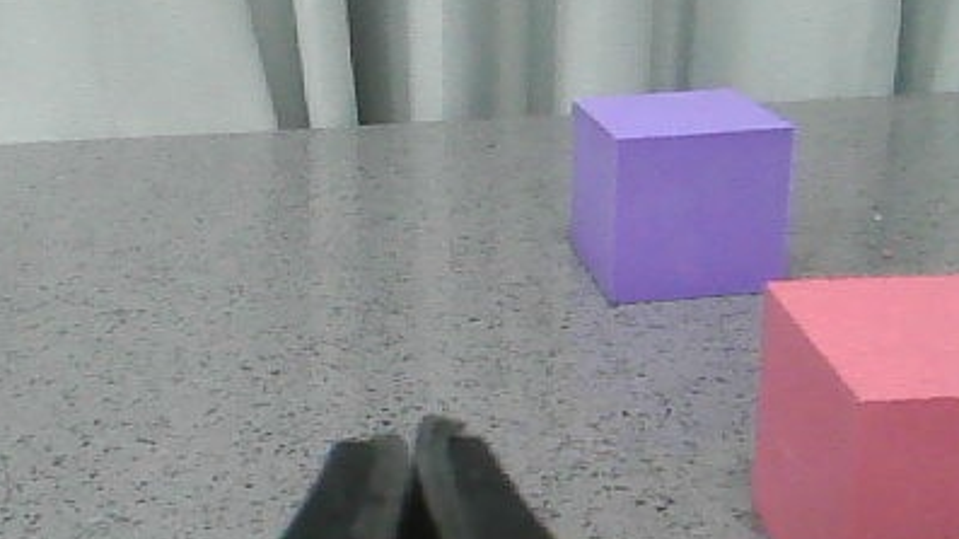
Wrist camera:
[INFO] distance camera to the pink cube @ (948, 460) (centimetres): 22
[INFO] gripper opening for the purple cube @ (682, 192) (centimetres): 8
